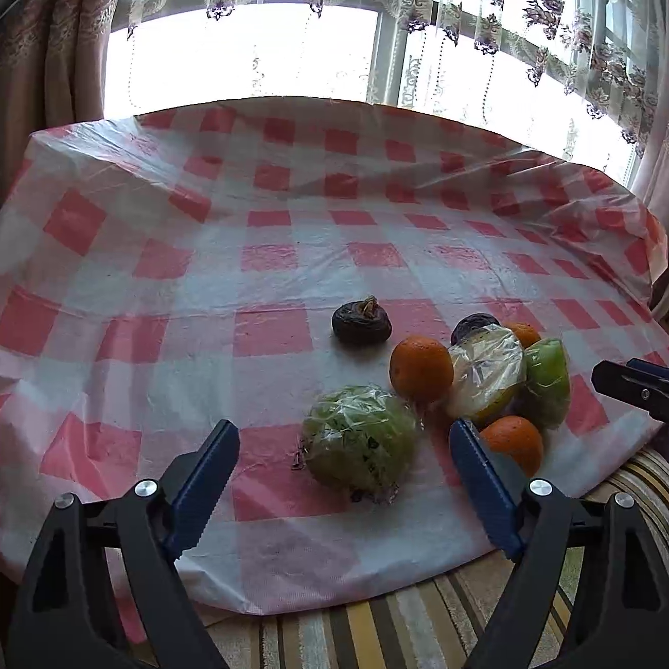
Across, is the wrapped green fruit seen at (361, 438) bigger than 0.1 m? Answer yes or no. no
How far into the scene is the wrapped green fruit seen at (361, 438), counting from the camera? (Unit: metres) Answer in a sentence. The depth of the wrapped green fruit seen at (361, 438) is 0.134 m.
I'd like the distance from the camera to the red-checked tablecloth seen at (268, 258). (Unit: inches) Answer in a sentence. Looking through the camera, the red-checked tablecloth seen at (268, 258) is about 12.0 in away.
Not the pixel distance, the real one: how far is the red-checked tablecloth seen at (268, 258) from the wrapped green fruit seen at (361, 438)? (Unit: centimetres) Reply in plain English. Straight-line distance, the red-checked tablecloth seen at (268, 258) to the wrapped green fruit seen at (361, 438): 22.8 cm.
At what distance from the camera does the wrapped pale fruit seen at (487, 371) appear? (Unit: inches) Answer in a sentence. The camera is separated from the wrapped pale fruit seen at (487, 371) by 6.7 in.
